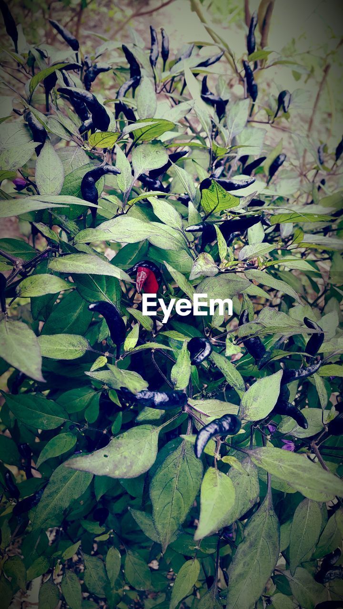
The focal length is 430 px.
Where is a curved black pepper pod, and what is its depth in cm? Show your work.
Location: (91, 184)
Edges: (93, 221), (106, 163)
Span in pixels = √((106 − 93)² + (221 − 163)²) = 59 px
Actual span ≈ 4.1 cm
Distance = focal length × actual span ÷ span in pixels = 430 × 4.1 ÷ 59 = 29.9 cm
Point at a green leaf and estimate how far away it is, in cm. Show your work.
Location: (175, 491)
Edges: (163, 550), (187, 442)
Span in pixels = √((187 − 163)² + (550 − 442)²) = 111 px
Actual span ≈ 7.3 cm
Distance = focal length × actual span ÷ span in pixels = 430 × 7.3 ÷ 111 = 28.3 cm
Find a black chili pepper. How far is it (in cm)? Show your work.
Location: (160, 399)
Edges: (124, 392), (186, 400)
Span in pixels = √((186 − 124)² + (400 − 392)²) = 63 px
Actual span ≈ 3.7 cm
Distance = focal length × actual span ÷ span in pixels = 430 × 3.7 ÷ 63 = 25.3 cm
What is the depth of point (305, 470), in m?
0.252
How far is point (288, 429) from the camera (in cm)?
32.4
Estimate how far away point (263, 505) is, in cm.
30.2
